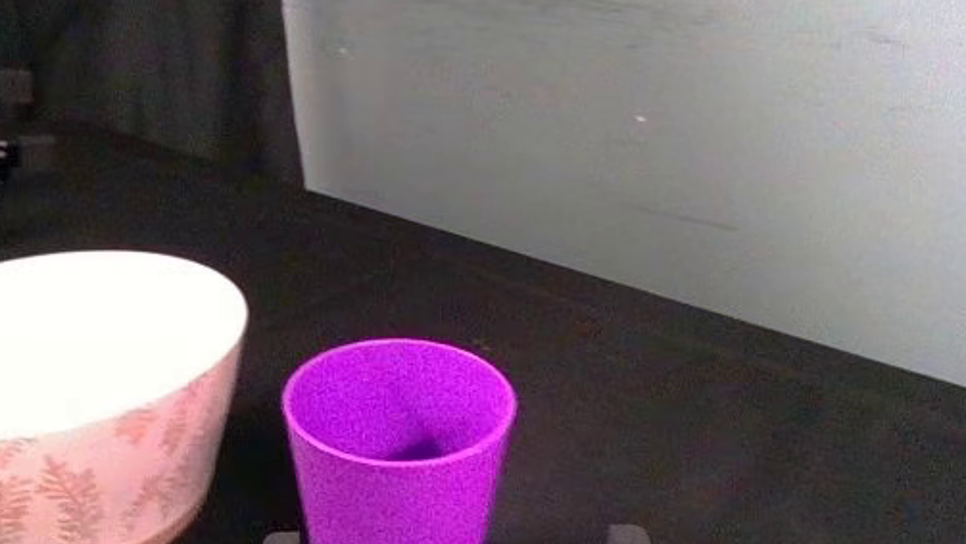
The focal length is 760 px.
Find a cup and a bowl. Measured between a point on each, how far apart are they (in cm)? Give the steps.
Cup: at (396, 420), depth ≈ 24.9 cm
Bowl: at (39, 398), depth ≈ 31.7 cm
Gap across the image ≈ 15.1 cm
Depth gap = 31.7 − 24.9 = 6.8 cm
Total distance = √(gap across the image² + depth gap²) = √(15.1² + 6.8²) = 16.6 cm
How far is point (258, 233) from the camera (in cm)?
55.7
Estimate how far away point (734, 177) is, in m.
0.702
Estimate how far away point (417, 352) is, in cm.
24.1
